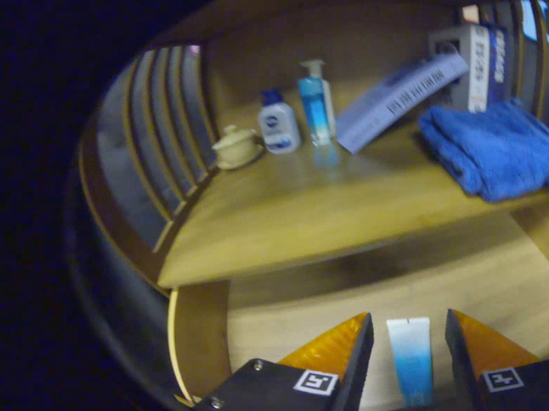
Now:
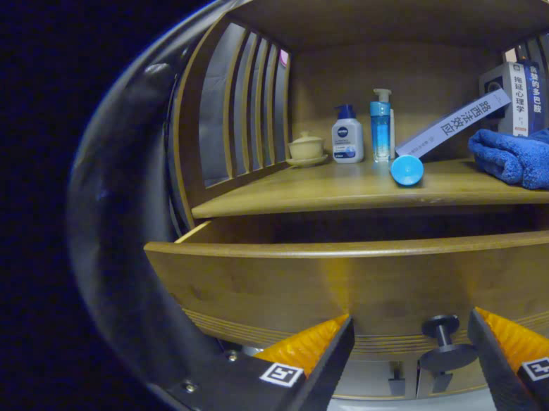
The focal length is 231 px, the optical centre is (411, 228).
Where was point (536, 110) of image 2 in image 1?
[498, 79]
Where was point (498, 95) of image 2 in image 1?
[454, 62]
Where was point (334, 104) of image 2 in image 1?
[257, 88]
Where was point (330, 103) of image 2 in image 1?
[252, 85]
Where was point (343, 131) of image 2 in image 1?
[272, 120]
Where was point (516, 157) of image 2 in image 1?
[477, 170]
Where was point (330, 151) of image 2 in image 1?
[262, 141]
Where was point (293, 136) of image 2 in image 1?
[219, 132]
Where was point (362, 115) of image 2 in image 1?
[291, 94]
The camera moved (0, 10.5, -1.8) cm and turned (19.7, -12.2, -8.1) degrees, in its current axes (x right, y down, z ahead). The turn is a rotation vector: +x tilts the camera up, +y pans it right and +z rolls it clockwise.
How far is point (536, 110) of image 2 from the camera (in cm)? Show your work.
In image 1: (498, 79)
Lens distortion: too large to triangulate
Depth: about 32.4 cm
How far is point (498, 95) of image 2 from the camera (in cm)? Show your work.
In image 1: (454, 62)
Lens distortion: too large to triangulate
Depth: about 32.1 cm
